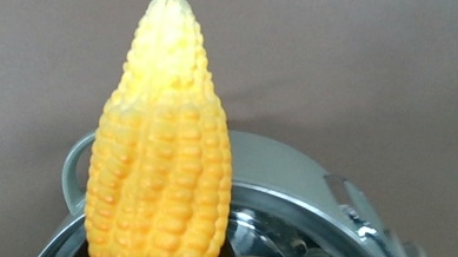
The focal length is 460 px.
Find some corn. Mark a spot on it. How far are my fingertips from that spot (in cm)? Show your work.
Where the fingertips would meet: at (161, 233), depth ≈ 16.4 cm
Corn: at (159, 172), depth ≈ 11.7 cm
Forward = object depth - fingertip depth = 11.7 - 16.4 = -4.7 cm
Right of the fingertips ≈ 0.3 cm
Down from the fingertips ≈ -3.3 cm
Total distance = √(forward² + right² + down²) = √((-4.7)² + 0.3² + (-3.3)²) = 5.8 cm
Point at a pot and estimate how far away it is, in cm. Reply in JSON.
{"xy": [283, 196], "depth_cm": 21.2}
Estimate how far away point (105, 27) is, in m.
0.370
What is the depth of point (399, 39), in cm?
34.8
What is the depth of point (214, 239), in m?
0.119
